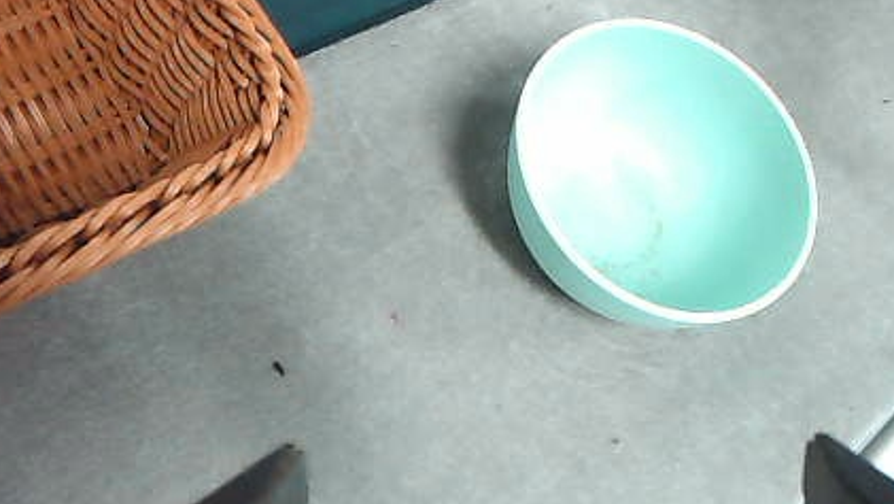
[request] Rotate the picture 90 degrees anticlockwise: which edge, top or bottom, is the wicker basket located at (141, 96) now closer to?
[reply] Bottom
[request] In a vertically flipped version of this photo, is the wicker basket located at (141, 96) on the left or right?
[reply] Left
